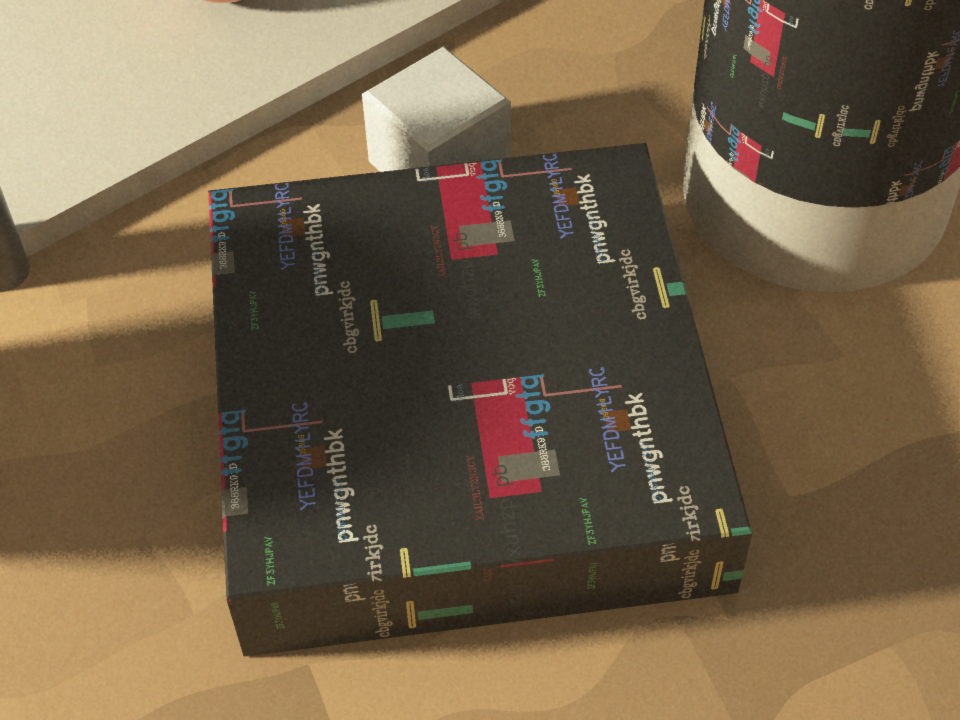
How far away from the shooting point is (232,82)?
552 millimetres

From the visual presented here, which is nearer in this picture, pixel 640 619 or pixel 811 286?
pixel 640 619

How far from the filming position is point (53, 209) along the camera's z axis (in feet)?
1.702

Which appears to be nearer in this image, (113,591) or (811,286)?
(113,591)

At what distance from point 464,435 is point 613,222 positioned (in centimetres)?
8.8

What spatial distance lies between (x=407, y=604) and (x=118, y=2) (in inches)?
10.69

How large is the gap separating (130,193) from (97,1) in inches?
3.54

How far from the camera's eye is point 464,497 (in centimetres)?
42.4

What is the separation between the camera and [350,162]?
0.544 metres

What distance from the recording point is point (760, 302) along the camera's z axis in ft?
1.658

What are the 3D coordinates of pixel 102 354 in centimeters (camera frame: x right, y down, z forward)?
(-11.7, -0.2, 49.7)

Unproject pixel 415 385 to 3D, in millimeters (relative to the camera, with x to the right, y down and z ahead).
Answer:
(-18, 7, 446)

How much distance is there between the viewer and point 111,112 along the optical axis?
1.787ft

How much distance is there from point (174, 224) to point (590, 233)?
143 mm

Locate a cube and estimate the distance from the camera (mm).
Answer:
[435, 116], 509 mm

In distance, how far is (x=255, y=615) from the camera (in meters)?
0.417

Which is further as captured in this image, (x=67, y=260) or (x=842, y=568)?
(x=67, y=260)

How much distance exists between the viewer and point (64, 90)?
551 millimetres
